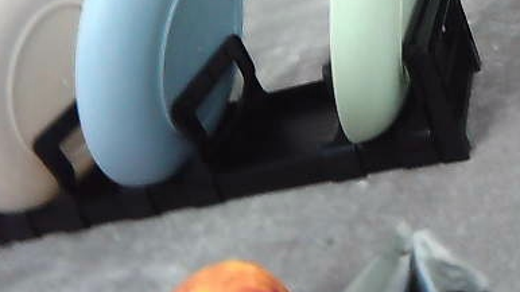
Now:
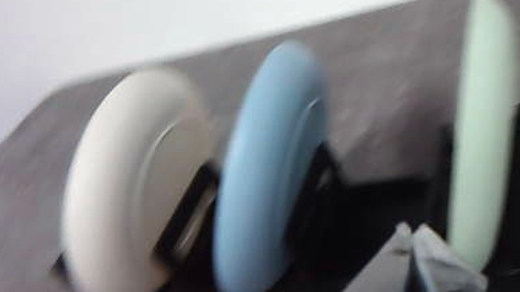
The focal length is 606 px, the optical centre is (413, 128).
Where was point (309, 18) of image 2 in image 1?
out of view
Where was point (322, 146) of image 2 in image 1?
[234, 39]
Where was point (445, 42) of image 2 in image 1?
out of view
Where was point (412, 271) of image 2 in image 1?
on the gripper
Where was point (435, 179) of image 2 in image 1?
hidden
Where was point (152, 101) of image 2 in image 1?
out of view
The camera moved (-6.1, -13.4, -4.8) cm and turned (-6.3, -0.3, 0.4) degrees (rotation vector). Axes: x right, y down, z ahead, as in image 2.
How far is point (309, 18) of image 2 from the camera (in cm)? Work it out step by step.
Same point in image 1: out of view, so can't triangulate
Estimated depth ≈ 87.1 cm
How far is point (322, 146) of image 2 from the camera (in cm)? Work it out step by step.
Same point in image 1: (234, 39)
Lens distortion: small
With the camera's turn undone = (234, 39) rotated by (6.3, 0.3, -0.4) degrees = (233, -29)
Shift in y = -29 - 146 = -175 px
Pixels from centre = -29 - 128 = -157 px
Depth = (focal length * move down - pixels from centre * move ahead) / shift = (606 * (-13.4) - (-157) * (-4.8)) / (-175) = (-8120.4 - 753.6) / (-175) = -8874 / (-175) = 50.7 cm
